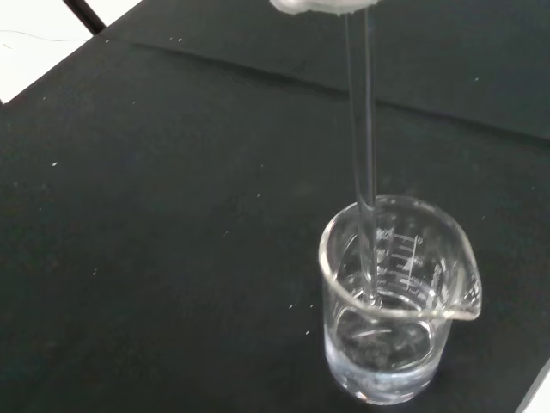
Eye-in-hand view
Q1. Estimate the true distance between the spot at <155, 178> and the spot at <270, 106>. Round it.
A1. about 12 cm

Q2. Estimate the true distance between the spot at <417, 148> and the spot at <120, 270>. Round it.
A2. about 24 cm

Q3. Estimate the true distance between the spot at <218, 304> and the spot at <345, 19>. Round it.
A3. about 32 cm

Q4. Work out whether the spot at <270, 106> or the spot at <218, 304> is the more distant one.
A4. the spot at <270, 106>

